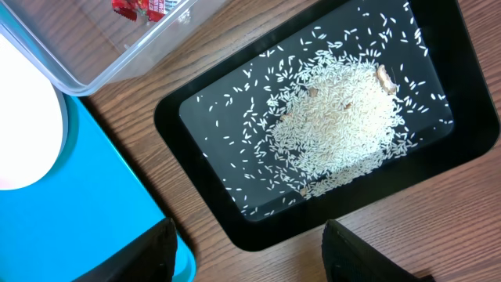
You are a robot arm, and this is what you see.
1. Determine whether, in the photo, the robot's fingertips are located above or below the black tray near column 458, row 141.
below
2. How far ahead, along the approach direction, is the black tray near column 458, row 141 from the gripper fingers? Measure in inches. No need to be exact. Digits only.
6
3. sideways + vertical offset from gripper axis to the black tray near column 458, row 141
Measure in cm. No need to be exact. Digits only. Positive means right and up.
+21, -4
